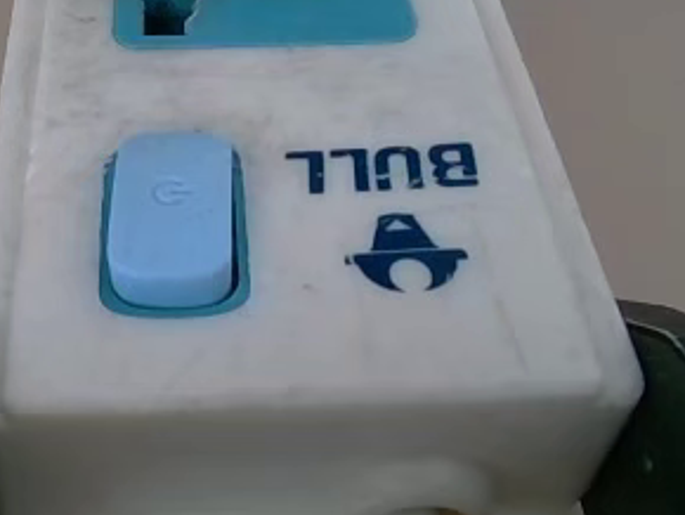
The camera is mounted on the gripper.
Operator: Checking: how far is the spot at (483, 272) from my camera right now, in millimetres?
Robot: approx. 83mm
Operator: Please compute the straight-line distance between the spot at (516, 419) and the spot at (582, 346). [millimetres]
Robot: approx. 8mm
Operator: what is distance of the spot at (516, 419) to the camera
[millimetres]
Robot: approx. 78mm
Operator: What's the range from the camera to the spot at (475, 476), in millimetres?
Robot: approx. 83mm
Operator: Depth to the spot at (582, 346), please. [millimetres]
Robot: approx. 80mm
Operator: How far is the spot at (133, 83) located from the spot at (55, 211), in millimetres?
Robot: approx. 18mm
Operator: please estimate depth for the spot at (133, 83)
[millimetres]
Robot: approx. 93mm
